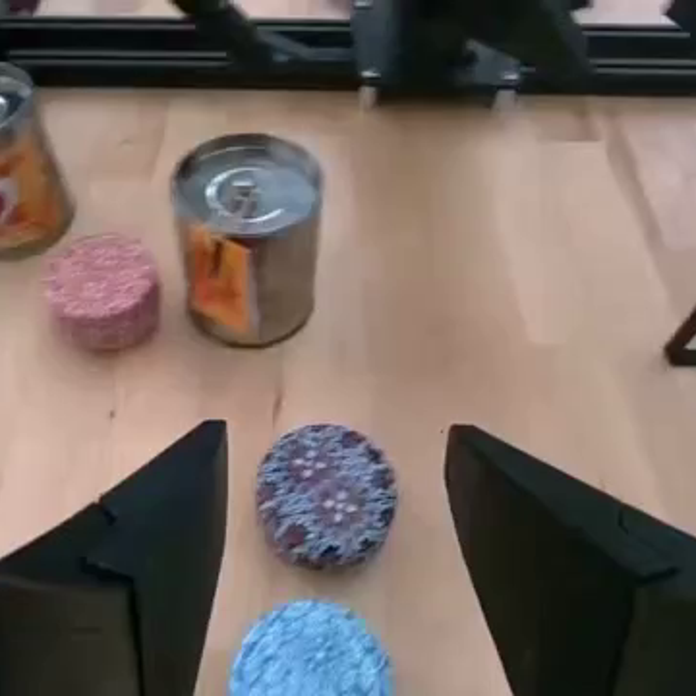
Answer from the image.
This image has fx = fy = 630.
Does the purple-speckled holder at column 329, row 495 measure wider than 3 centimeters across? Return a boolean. true
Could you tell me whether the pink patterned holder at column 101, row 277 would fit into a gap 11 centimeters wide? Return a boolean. true
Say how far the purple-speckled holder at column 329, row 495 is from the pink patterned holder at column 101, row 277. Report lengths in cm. 16.9 centimeters
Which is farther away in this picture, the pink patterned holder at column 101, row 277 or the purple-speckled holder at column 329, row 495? the pink patterned holder
